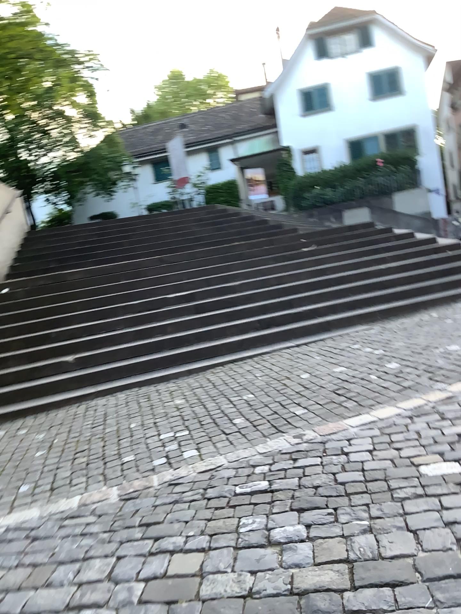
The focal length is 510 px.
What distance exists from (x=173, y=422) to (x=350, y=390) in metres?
1.47

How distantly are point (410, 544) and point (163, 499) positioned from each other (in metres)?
1.41

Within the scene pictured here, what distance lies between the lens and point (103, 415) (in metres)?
4.70

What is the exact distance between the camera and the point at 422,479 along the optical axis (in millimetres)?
2531

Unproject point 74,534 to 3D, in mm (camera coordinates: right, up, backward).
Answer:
(-821, -1244, -2713)

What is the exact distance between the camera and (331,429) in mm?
3449

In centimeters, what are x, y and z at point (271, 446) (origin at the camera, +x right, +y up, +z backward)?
(28, -96, -336)

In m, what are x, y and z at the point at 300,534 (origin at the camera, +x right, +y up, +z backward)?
(0.31, -1.04, -2.27)

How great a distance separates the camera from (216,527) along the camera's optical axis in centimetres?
248

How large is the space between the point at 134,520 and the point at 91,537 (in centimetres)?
23

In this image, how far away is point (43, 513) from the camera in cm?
304

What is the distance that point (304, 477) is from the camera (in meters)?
2.82

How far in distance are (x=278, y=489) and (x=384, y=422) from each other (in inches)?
39.9

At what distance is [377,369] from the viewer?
455 centimetres

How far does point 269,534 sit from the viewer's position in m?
2.32

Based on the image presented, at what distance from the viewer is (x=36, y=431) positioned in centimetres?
461
